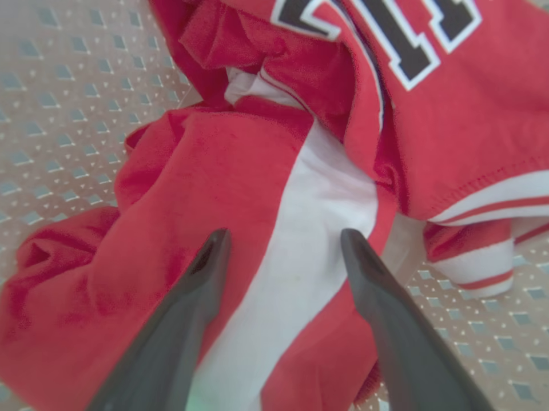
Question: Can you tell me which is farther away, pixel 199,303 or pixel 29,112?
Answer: pixel 29,112

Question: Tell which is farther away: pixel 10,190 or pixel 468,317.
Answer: pixel 468,317

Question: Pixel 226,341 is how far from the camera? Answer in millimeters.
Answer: 98

